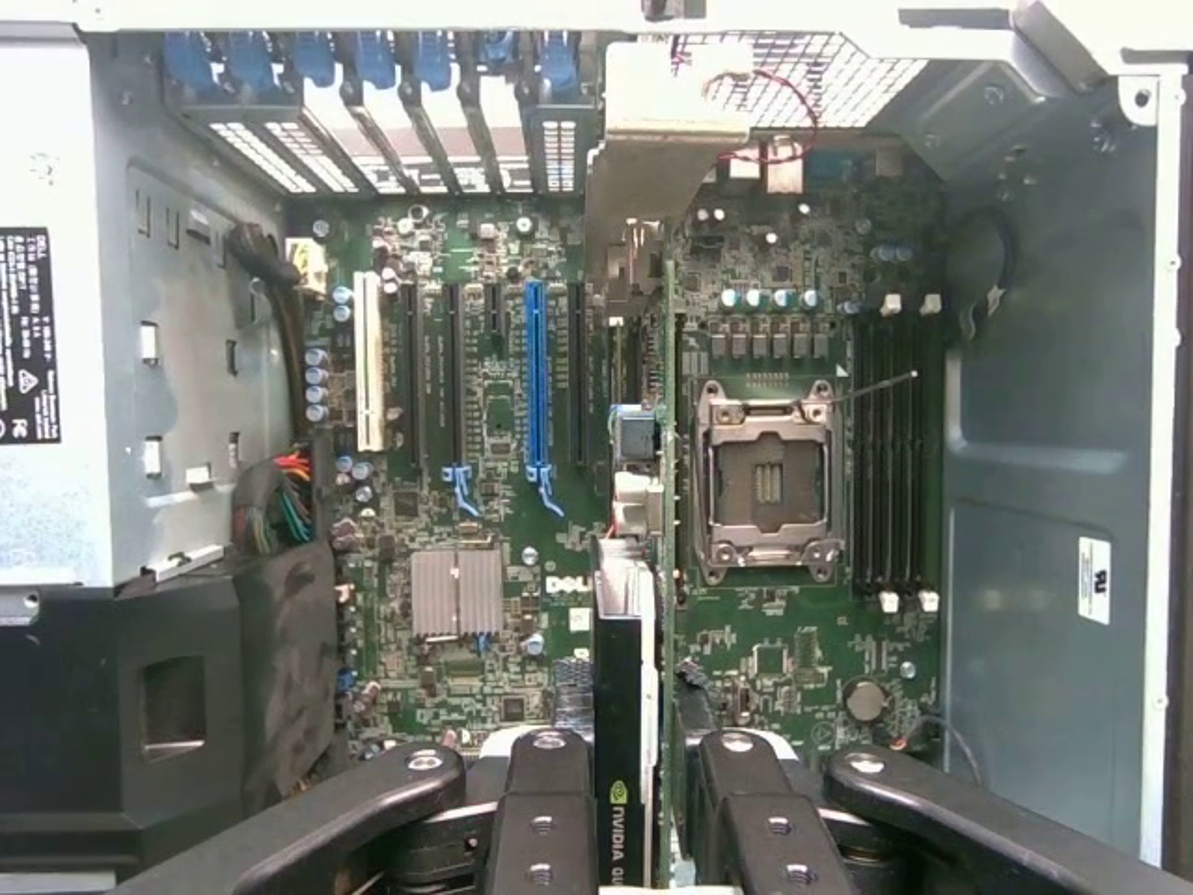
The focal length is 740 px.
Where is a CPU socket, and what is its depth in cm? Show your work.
Position in the image: (768, 502)
Edge pixels: (768, 399), (768, 565)
Span in the image = 565 - 399 = 166 px
Physical span ≈ 8.4 cm
Depth = focal length * physical span / span in the image = 740 * 8.4 / 166 = 37.4 cm
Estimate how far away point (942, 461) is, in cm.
37.5
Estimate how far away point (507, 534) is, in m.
0.370
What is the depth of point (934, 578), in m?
0.374
